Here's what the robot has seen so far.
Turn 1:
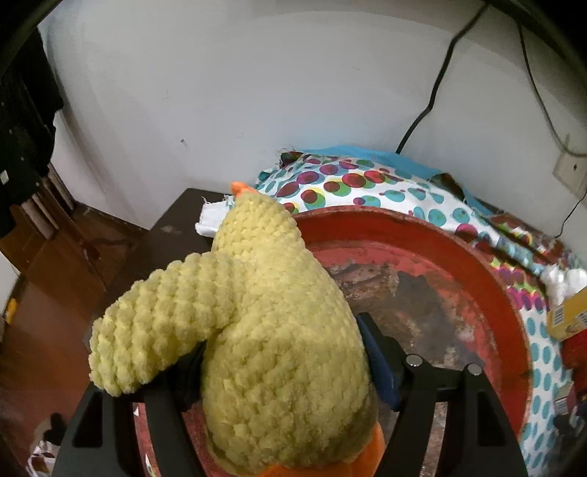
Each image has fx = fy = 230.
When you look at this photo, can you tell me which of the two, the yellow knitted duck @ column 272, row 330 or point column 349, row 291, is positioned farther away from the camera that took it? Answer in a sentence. Between the yellow knitted duck @ column 272, row 330 and point column 349, row 291, the more distant from the lens is point column 349, row 291.
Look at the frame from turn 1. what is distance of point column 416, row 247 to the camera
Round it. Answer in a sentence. The estimated depth of point column 416, row 247 from the camera is 21 cm.
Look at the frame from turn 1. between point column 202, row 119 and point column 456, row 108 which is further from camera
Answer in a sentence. Between point column 202, row 119 and point column 456, row 108, the one lying at greater depth is point column 202, row 119.
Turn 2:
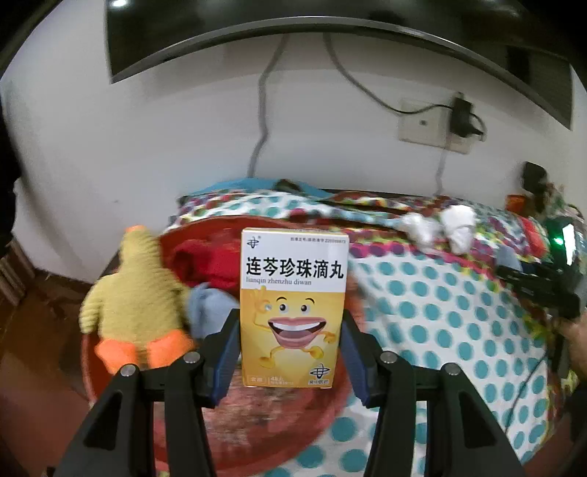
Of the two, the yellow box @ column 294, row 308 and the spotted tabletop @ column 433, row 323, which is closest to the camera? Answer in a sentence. Out of the yellow box @ column 294, row 308 and the spotted tabletop @ column 433, row 323, closest to the camera is the yellow box.
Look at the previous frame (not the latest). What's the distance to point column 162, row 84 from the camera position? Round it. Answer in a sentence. The image puts point column 162, row 84 at a depth of 32 cm.
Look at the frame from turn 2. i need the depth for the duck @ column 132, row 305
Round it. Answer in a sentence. Seen from the camera, the duck @ column 132, row 305 lies at a depth of 17 cm.
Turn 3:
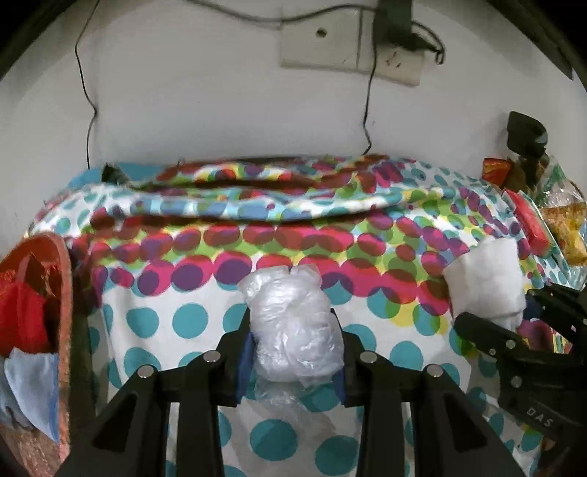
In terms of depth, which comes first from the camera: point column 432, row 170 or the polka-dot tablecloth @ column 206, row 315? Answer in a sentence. Between point column 432, row 170 and the polka-dot tablecloth @ column 206, row 315, the one more in the foreground is the polka-dot tablecloth @ column 206, row 315.
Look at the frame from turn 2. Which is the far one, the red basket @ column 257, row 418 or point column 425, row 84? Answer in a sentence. Of the red basket @ column 257, row 418 and point column 425, row 84, the more distant from the viewpoint is point column 425, row 84.
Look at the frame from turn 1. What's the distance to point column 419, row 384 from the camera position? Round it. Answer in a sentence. In camera coordinates, point column 419, row 384 has a depth of 6 cm.
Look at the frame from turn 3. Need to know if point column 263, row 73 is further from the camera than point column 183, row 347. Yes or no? Yes
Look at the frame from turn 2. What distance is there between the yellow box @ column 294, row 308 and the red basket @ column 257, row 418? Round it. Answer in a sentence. A string stretched from the yellow box @ column 294, row 308 to the red basket @ column 257, row 418 would measure 14 cm.
